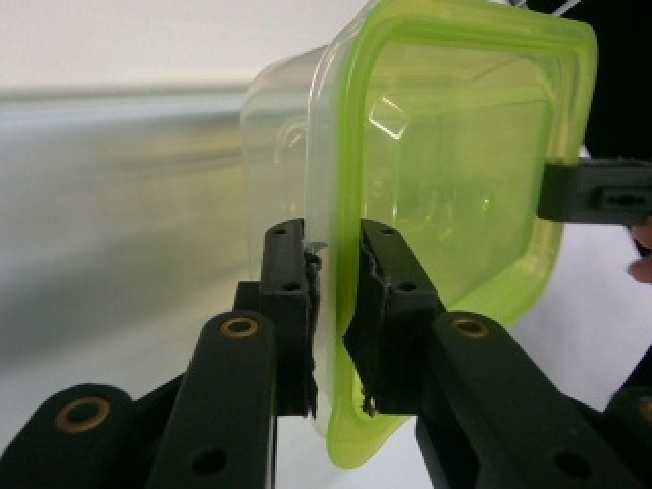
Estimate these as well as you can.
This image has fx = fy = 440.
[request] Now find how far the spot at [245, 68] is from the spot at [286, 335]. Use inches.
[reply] It comes to 6.4 in.
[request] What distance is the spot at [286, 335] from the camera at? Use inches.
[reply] About 3.1 in from the camera.
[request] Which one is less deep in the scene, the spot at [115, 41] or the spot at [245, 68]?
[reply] The spot at [115, 41] is closer to the camera.
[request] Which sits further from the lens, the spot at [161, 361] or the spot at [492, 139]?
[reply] The spot at [492, 139], by depth.
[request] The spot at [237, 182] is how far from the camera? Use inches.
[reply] I'd say 7.8 in.
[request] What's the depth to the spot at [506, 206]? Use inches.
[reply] 8.2 in or so.
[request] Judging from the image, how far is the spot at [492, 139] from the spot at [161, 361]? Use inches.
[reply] Just about 6.2 in.
